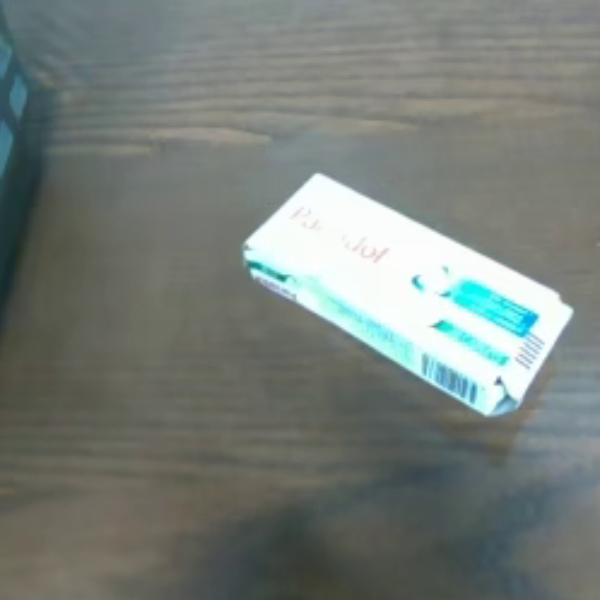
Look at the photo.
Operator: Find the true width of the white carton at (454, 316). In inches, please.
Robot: The breadth of the white carton at (454, 316) is about 2.1 inches.
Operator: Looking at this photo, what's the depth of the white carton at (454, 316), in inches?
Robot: Relative to the camera, the white carton at (454, 316) sits at a depth of 11.9 inches.
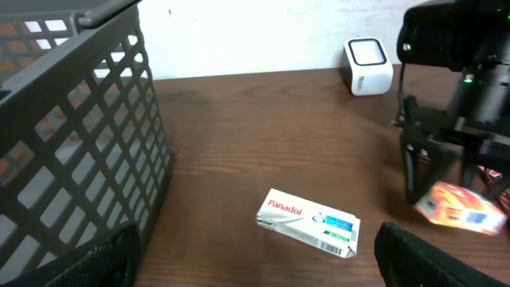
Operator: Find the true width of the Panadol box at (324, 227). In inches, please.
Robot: The breadth of the Panadol box at (324, 227) is about 2.1 inches.
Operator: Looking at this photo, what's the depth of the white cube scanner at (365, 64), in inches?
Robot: Relative to the camera, the white cube scanner at (365, 64) sits at a depth of 21.3 inches.
